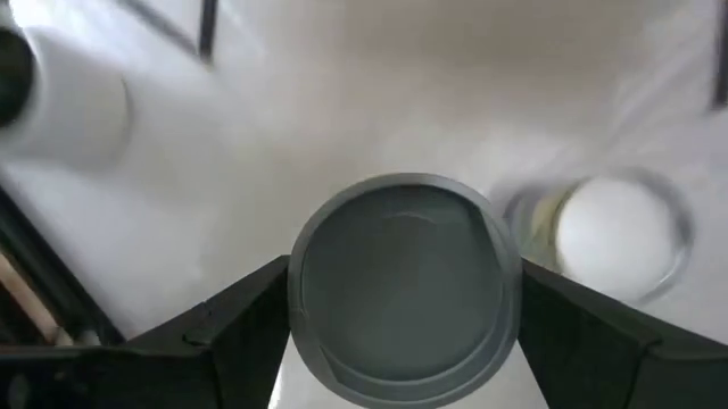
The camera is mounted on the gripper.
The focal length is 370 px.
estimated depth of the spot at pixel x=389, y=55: 0.297 m
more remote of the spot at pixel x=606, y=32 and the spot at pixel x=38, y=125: the spot at pixel x=606, y=32
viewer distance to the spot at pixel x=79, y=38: 0.314 m
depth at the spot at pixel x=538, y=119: 0.289 m
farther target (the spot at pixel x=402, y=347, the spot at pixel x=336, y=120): the spot at pixel x=336, y=120
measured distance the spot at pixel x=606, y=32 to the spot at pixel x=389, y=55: 0.170 m
